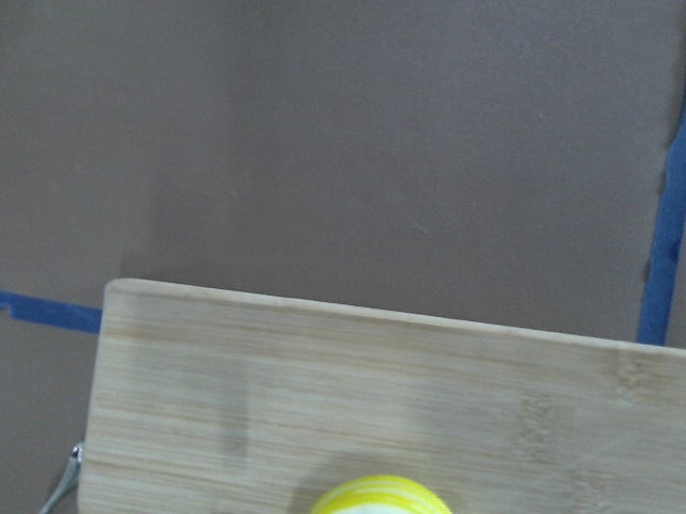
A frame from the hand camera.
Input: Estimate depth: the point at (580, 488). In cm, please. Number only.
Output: 16.3
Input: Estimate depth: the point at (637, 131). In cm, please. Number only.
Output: 18.4
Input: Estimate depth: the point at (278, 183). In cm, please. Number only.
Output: 19.4
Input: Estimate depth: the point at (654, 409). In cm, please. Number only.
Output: 16.2
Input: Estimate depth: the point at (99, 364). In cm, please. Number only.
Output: 17.8
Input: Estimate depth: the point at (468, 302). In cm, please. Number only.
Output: 18.7
